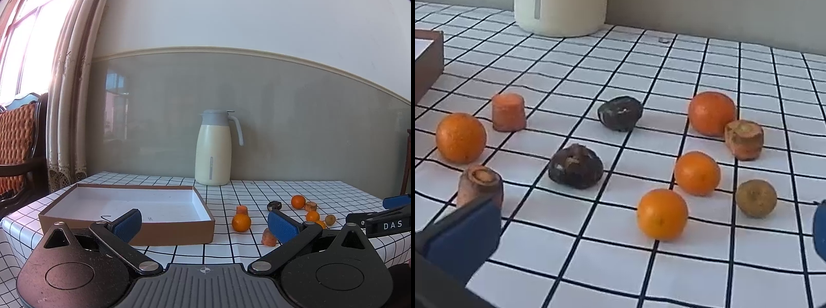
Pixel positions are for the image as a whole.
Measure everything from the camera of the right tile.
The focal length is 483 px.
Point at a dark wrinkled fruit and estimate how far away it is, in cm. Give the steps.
Position in the image: (575, 165)
Endpoints: (554, 154), (598, 180)
Size in the image = sqrt((598 - 554)^2 + (180 - 154)^2) = 51 px
Actual size ≈ 3.6 cm
Distance = focal length * actual size / size in the image = 483 * 3.6 / 51 = 34.1 cm
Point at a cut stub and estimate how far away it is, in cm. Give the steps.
Position in the image: (743, 139)
Endpoints: (724, 140), (764, 140)
Size in the image = 764 - 724 = 40 px
Actual size ≈ 3.3 cm
Distance = focal length * actual size / size in the image = 483 * 3.3 / 40 = 39.8 cm
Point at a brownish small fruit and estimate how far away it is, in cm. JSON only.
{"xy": [756, 197], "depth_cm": 31.4}
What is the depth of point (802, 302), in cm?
24.6
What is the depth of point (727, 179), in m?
0.364
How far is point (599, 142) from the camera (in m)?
0.398
